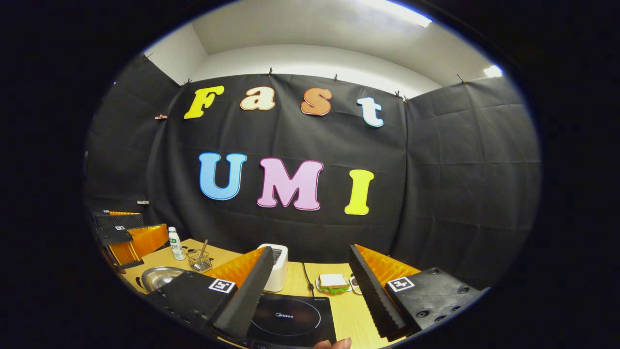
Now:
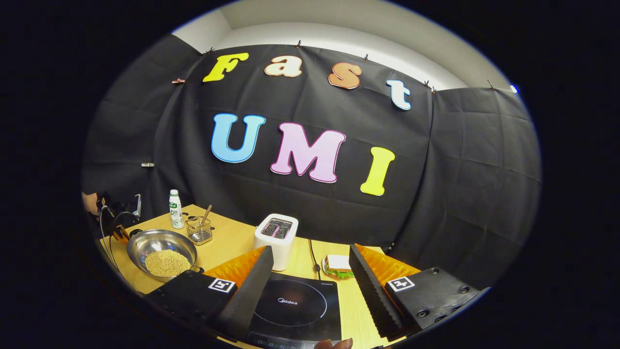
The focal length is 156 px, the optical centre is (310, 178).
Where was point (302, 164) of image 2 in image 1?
[286, 196]
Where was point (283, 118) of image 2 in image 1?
[263, 154]
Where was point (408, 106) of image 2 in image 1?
[380, 123]
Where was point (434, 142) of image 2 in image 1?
[412, 153]
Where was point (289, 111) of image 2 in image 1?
[268, 146]
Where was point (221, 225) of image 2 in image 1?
[218, 256]
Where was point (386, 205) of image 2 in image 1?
[373, 222]
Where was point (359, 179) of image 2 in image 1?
[342, 202]
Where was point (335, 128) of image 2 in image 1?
[312, 157]
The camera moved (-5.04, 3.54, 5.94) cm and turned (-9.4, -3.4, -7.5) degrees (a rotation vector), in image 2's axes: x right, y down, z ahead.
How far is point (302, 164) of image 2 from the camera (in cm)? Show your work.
Same point in image 1: (286, 196)
Lens distortion: small
Corrected for the turn = (286, 196) rotated by (9.4, 3.4, 7.5) degrees = (295, 168)
Parallax in x = 295 - 302 = -7 px, too small to triangulate
Estimated depth: about 85.6 cm
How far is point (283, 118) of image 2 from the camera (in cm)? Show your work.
Same point in image 1: (263, 154)
Lens distortion: too large to triangulate
Estimated depth: about 83.5 cm
